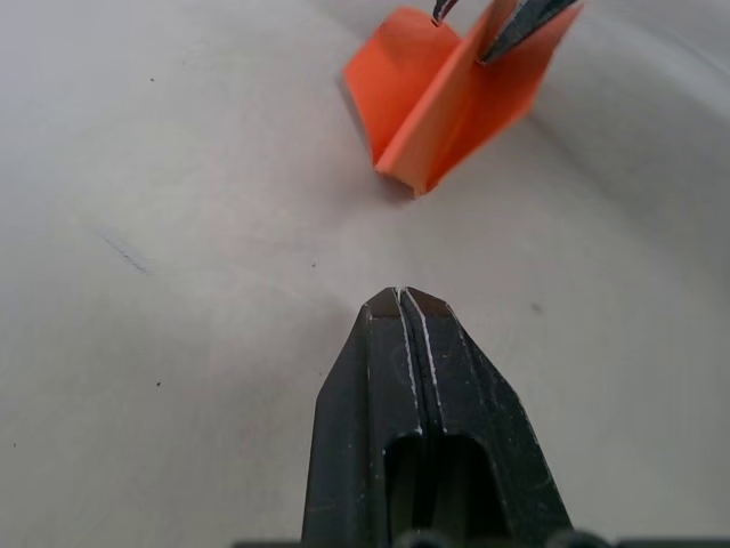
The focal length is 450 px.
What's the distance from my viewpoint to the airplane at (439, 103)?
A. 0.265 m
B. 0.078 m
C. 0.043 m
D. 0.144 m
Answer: D
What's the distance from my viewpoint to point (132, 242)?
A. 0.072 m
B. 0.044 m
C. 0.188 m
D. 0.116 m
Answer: D
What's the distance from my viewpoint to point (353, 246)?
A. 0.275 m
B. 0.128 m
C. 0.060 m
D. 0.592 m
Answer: B
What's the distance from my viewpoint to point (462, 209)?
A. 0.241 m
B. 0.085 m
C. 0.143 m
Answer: C
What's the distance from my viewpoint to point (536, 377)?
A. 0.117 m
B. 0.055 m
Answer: A
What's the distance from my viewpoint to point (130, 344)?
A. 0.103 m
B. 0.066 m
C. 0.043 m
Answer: A
